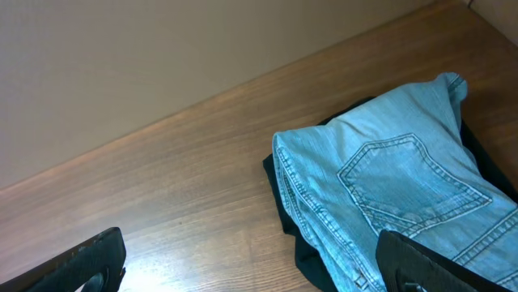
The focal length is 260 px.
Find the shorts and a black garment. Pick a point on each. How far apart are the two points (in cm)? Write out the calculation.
Shorts: at (388, 173), depth ~ 32.7 cm
Black garment: at (312, 251), depth ~ 31.8 cm
Offset in the image plane ~ 13.6 cm
Depth offset = 32.7 - 31.8 = 0.9 cm
Distance = sqrt(offset in the image plane**2 + depth offset**2) = sqrt(13.6**2 + 0.9**2) = 13.6 cm
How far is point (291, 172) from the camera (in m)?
0.312
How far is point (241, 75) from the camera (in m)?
0.534
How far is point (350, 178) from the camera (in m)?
0.324
